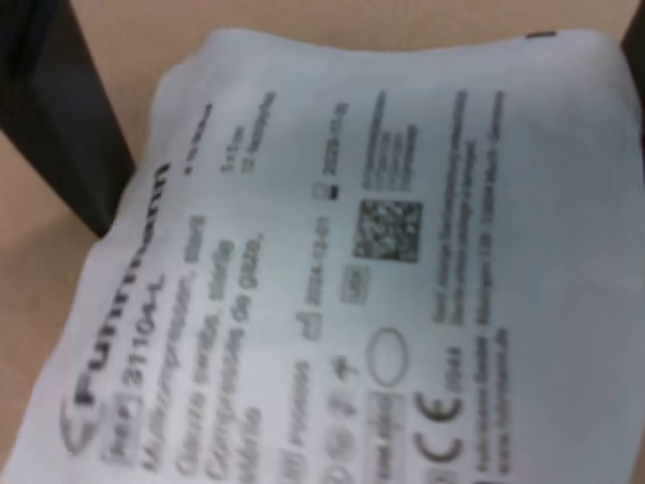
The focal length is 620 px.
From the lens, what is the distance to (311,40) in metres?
0.144

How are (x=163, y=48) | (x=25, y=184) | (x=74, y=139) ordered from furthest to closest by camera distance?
(x=163, y=48) → (x=25, y=184) → (x=74, y=139)

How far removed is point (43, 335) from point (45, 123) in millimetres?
38

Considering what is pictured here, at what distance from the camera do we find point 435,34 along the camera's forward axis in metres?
0.148

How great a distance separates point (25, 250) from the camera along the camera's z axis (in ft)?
0.369

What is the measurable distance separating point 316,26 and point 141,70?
4.1cm

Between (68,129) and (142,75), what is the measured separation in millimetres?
46

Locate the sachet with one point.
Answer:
[363,282]

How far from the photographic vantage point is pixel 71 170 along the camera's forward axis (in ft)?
0.319

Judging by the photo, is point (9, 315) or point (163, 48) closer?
point (9, 315)

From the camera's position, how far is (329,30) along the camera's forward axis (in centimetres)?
14.6

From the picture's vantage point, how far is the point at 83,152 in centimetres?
9.8

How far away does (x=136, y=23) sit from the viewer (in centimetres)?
14.2

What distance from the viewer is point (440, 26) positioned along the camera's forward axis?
0.490 feet

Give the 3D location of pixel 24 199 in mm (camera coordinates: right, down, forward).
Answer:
(-56, -8, 117)

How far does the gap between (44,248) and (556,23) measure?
0.126 metres

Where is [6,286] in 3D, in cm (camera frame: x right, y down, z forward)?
(-5.5, 0.8, 10.9)
